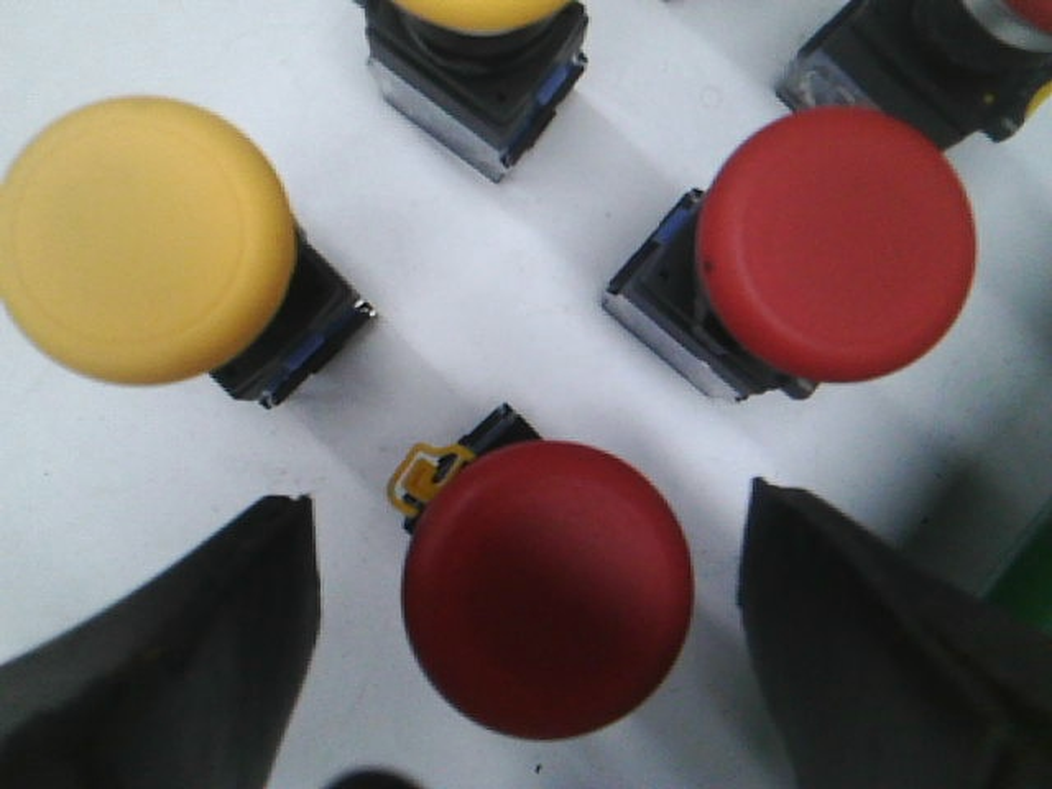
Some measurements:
What's the depth of the yellow button at x=148, y=229 in this frame?
=> Approximately 10.5 cm
Judging by the image, how wide do you think the red button at x=549, y=584 is?
=> Approximately 3.8 cm
Please report the distance between the lens and the red button at x=549, y=584.
=> Approximately 10.5 cm
How far apart are the red button at x=549, y=584 and the yellow button at x=148, y=229 in real space, point to point?
=> Approximately 6.9 cm
